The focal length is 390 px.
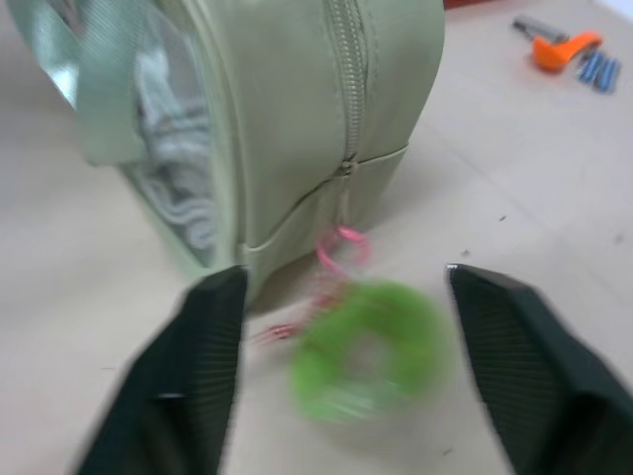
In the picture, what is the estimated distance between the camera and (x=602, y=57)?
0.396 metres

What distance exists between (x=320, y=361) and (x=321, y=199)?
7.6 centimetres

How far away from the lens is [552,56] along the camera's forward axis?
0.370 meters

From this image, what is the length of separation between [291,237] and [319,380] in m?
0.067

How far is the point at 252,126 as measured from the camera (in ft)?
0.389

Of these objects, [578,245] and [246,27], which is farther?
[578,245]

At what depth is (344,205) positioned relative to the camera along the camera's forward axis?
18.8cm

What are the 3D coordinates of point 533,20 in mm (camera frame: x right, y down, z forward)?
(236, -234, 416)

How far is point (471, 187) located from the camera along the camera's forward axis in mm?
272

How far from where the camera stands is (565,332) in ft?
0.224

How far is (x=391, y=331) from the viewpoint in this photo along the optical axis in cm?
20.0

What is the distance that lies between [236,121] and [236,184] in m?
0.022

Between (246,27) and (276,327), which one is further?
(276,327)

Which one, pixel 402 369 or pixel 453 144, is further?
pixel 453 144

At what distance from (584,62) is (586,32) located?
70 millimetres

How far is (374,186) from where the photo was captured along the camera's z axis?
194mm

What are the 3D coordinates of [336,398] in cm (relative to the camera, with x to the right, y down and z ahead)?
(1.0, 7.1, 17.3)
